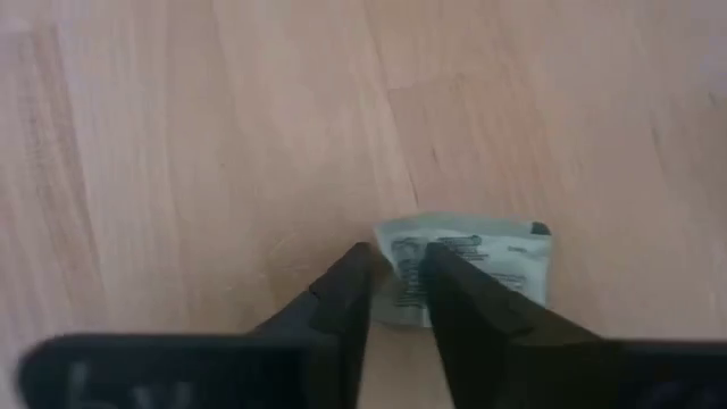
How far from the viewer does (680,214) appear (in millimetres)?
107

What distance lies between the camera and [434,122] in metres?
0.103

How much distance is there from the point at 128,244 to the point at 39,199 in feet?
0.086

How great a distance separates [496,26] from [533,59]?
0.048 feet

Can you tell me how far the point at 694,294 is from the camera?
105mm

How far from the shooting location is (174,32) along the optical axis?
0.103 m

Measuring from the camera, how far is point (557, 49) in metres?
0.110

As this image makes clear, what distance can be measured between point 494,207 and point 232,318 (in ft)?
0.250

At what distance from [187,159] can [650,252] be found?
132mm

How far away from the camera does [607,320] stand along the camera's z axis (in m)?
0.102

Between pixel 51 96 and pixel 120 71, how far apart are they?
19mm

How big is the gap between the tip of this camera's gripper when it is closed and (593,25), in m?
0.095

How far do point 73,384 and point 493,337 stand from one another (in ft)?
0.192

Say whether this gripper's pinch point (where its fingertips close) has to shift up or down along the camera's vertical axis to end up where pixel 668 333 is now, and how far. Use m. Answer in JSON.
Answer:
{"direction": "down", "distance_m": 0.019}

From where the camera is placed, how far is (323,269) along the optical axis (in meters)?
0.097

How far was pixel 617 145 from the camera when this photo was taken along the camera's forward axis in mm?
107

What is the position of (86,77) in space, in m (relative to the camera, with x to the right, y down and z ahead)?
(-0.075, -0.034, 0.100)

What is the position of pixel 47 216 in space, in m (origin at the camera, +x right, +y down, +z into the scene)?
(-0.082, 0.004, 0.095)

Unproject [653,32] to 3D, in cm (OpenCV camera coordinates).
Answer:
(9.1, -5.3, 11.4)

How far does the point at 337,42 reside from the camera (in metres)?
0.106

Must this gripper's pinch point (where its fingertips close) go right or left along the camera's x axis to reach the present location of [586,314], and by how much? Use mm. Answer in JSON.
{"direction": "right", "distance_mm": 51}

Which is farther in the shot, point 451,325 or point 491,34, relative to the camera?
point 491,34

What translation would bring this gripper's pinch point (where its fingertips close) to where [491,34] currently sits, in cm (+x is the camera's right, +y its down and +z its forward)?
(2.8, -6.9, 0.0)
